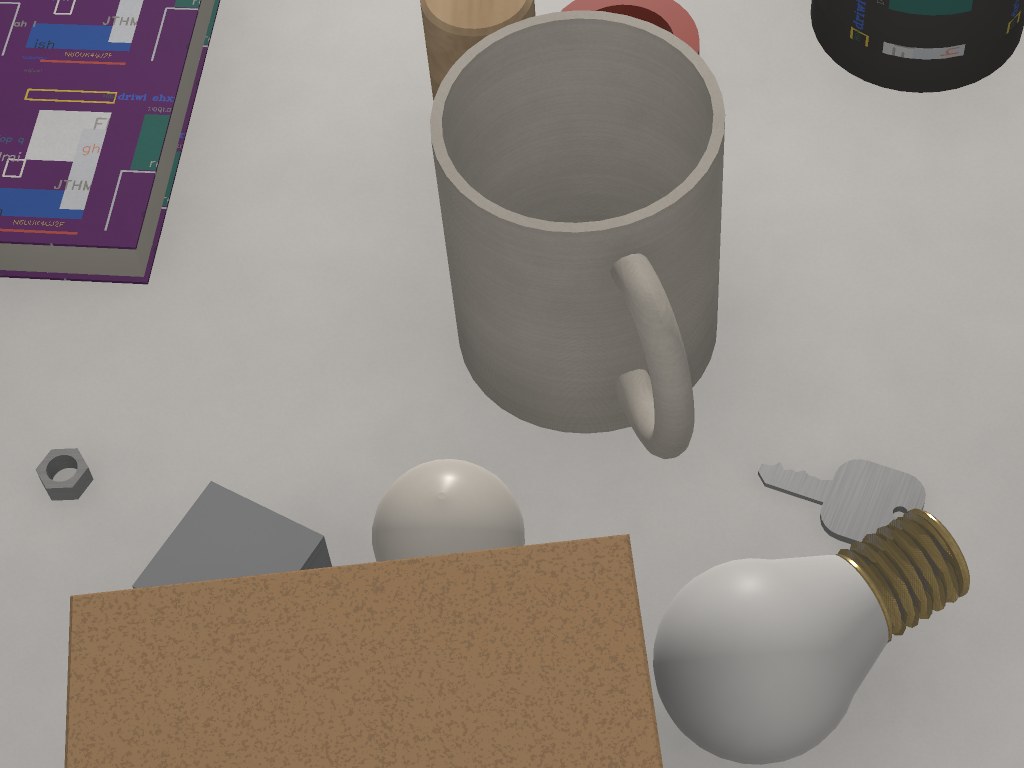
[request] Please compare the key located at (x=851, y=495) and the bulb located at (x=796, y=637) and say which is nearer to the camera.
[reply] bulb
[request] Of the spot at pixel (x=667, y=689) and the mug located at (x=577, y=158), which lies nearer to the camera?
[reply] spot at pixel (x=667, y=689)
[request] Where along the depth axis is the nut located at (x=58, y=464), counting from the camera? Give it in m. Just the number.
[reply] 0.577
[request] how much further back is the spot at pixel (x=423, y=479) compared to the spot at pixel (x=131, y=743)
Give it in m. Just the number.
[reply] 0.090
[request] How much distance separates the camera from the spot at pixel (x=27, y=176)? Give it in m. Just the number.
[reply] 0.618
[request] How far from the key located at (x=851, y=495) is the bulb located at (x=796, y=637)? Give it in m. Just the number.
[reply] 0.083
